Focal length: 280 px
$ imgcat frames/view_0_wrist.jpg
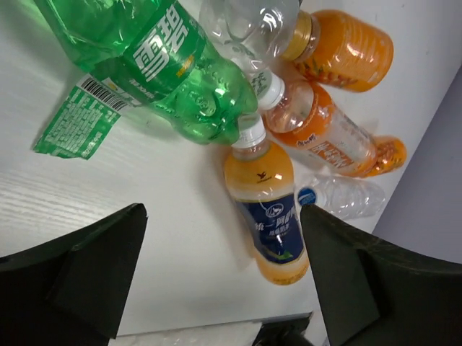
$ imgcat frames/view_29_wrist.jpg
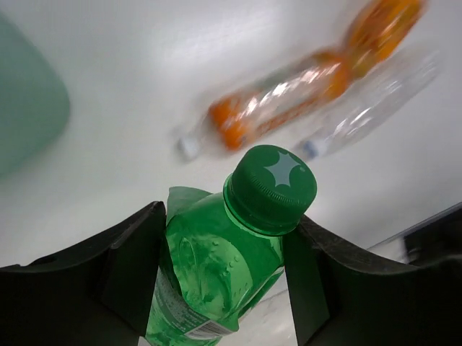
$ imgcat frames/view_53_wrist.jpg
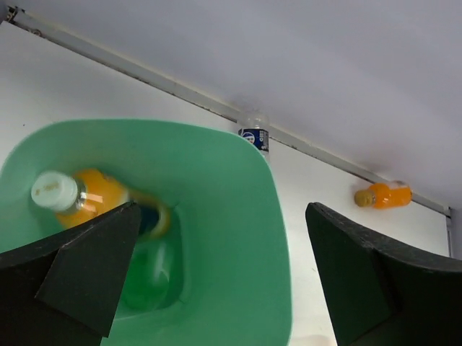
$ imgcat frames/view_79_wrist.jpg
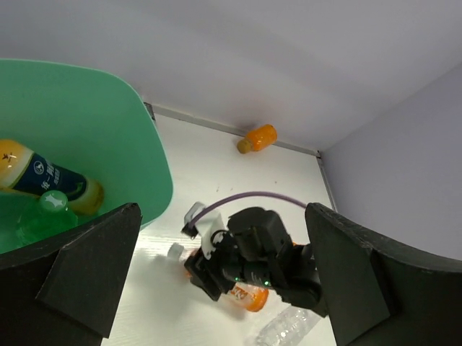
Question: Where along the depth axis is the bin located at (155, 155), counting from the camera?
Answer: 0.352 metres.

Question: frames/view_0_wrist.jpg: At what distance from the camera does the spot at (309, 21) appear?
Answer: 0.226 metres.

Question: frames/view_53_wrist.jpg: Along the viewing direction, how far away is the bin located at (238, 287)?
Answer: 0.285 metres.

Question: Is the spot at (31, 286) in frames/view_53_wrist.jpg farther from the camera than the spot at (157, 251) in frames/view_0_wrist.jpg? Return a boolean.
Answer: False

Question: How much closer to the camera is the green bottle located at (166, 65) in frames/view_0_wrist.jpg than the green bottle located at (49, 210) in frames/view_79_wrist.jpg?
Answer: 0.203 metres.

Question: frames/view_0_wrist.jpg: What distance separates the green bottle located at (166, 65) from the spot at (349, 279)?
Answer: 0.122 metres.

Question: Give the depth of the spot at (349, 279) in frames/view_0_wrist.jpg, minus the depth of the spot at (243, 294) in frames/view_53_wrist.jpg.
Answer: -0.186 metres.

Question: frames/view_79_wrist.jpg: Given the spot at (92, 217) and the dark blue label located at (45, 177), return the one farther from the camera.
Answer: The spot at (92, 217).

